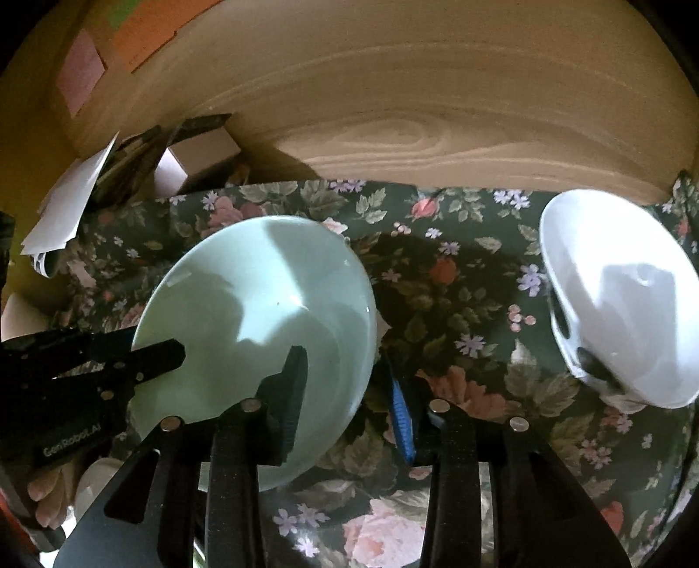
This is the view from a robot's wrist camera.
How far is point x=413, y=282 to point x=558, y=402, in metres? Reply in plain English.

My estimate is 0.114 m.

How far from the camera would you say point x=548, y=164 is, in metres? Reply in plain English.

0.145 m or so.

closer to camera: point x=353, y=521 or point x=258, y=300? Reply in plain English.

I'd say point x=353, y=521.

what depth is point x=558, y=402 at
(Unit: metres) Reply in plain English.

0.095 m, roughly.

Could you estimate how far point x=413, y=282 is from the camera, in metres? Reply in plain English.

0.164 m, roughly.

Is point x=401, y=146 more than 0.11 m from where the picture was taken?

Yes

Point x=161, y=386 — depth, in metres? Reply in plain English.

I'd say 0.129 m.

How far is it from point x=353, y=521 over to point x=258, y=300, in metres? Reply in plain English.

Somewhere around 0.144 m.

